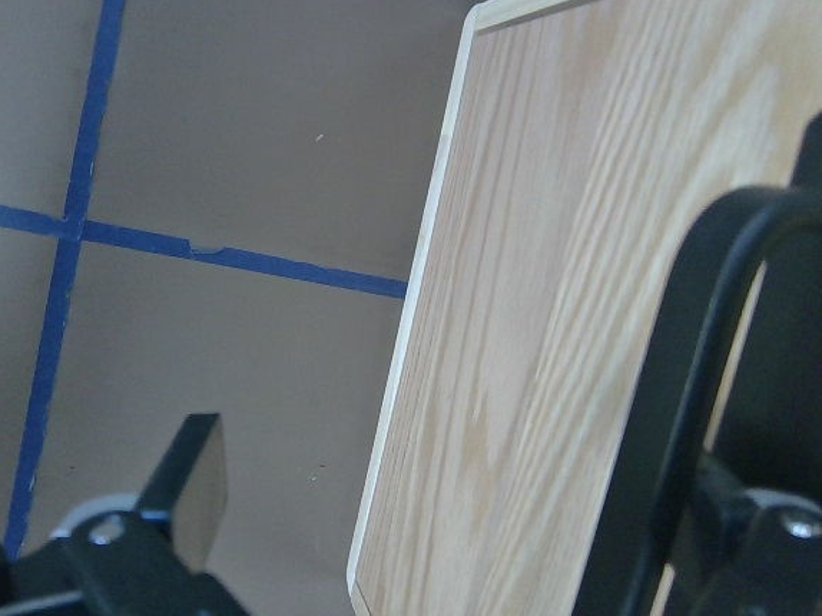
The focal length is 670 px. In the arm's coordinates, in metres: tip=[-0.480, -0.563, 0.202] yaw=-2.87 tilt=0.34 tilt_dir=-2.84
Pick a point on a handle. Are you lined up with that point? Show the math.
Handle: pixel (686, 400)
Spot straight below the gripper: (276, 274)
Offset right in the picture: about 0.024 m
Offset up in the picture: about 0.026 m (measured in the arm's xy plane; from this camera angle, the point appears below the landing spot)
Picture right, in the arm's axes = (cos(yaw), sin(yaw)) = (cos(-2.87), sin(-2.87)) = (-0.963, -0.268)
Picture up, in the arm's axes = (-sin(yaw), cos(yaw)) = (0.268, -0.963)
Move = offset right * picture right + offset up * picture up = 0.024 * (-0.963, -0.268) + 0.026 * (0.268, -0.963) = (-0.016, -0.031) m
New position = tip + move = (-0.480, -0.563) + (-0.016, -0.031) = (-0.496, -0.594) m
Length of the move = sqrt((-0.016)^2 + (-0.031)^2) = 0.035 m
Lined up (within 0.02 m)? 0.035 >= 0.02, so no
